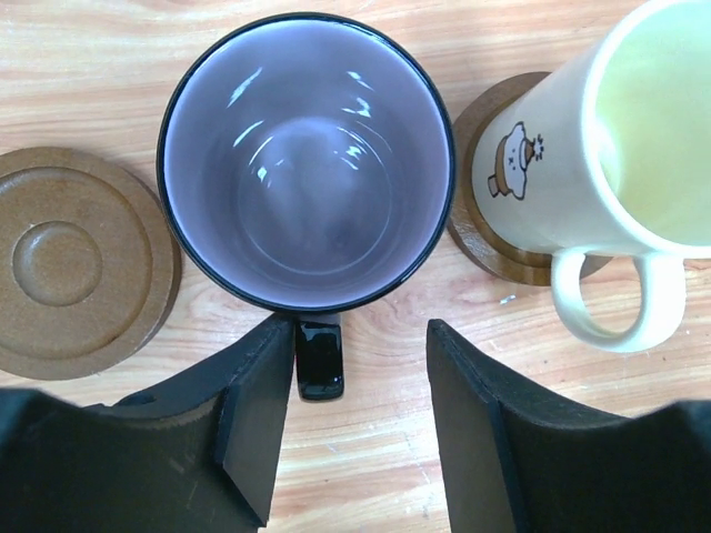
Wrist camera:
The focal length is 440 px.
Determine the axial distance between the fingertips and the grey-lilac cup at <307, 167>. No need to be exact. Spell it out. seven centimetres
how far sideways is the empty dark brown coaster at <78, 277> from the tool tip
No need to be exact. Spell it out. left fourteen centimetres
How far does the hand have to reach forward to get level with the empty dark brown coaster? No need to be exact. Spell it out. five centimetres
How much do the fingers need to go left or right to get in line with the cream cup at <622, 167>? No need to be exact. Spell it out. right twelve centimetres
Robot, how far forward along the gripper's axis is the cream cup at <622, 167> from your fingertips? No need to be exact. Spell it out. nine centimetres
